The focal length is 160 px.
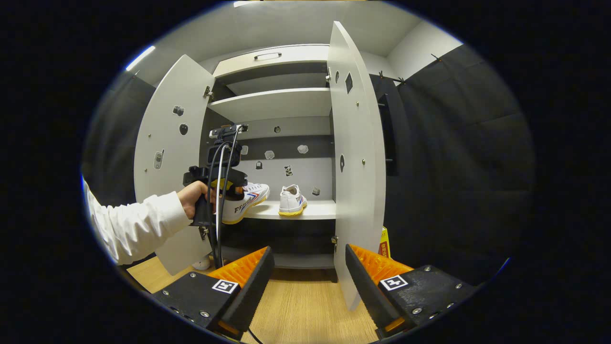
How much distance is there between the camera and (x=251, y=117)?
0.66 metres

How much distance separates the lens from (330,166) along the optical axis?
69.7cm

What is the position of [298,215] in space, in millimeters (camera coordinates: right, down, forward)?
(-22, 126, 411)

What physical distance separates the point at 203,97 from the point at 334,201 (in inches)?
27.96

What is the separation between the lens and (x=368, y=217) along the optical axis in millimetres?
178

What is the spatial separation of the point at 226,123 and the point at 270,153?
283 millimetres

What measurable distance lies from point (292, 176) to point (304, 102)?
0.38 m

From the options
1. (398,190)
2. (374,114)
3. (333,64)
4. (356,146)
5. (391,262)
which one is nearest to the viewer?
(391,262)

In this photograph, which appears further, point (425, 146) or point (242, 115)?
point (425, 146)

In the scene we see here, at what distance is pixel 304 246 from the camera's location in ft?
1.75

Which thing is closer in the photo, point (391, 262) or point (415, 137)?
point (391, 262)

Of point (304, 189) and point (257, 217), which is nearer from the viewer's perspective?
point (257, 217)

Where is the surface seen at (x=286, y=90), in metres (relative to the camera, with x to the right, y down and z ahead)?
(-0.068, -0.338, 0.455)

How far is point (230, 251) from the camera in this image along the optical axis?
452 millimetres

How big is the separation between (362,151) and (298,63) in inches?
20.83

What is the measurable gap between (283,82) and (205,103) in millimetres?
369

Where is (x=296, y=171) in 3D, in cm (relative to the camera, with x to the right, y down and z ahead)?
(-4.4, -2.1, 70.3)

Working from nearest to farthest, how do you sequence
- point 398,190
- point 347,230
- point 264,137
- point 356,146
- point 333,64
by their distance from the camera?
point 356,146, point 347,230, point 333,64, point 264,137, point 398,190

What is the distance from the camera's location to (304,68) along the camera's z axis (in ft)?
1.57

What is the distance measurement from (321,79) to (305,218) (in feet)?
2.16

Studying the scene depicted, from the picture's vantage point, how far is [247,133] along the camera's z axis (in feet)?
2.33

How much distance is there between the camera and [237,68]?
426 mm

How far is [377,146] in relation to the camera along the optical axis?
161mm
